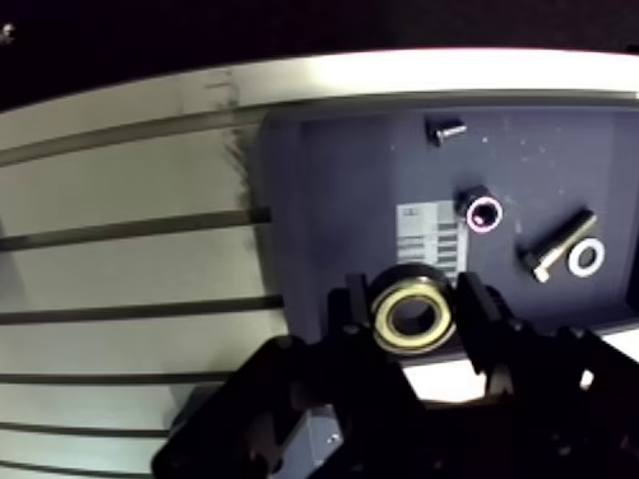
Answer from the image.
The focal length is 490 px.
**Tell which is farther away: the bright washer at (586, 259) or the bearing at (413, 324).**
The bright washer lies farther out.

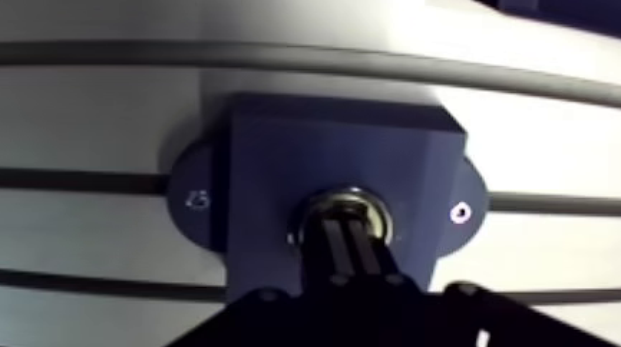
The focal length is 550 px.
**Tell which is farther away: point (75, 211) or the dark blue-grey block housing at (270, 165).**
Point (75, 211) lies farther out.

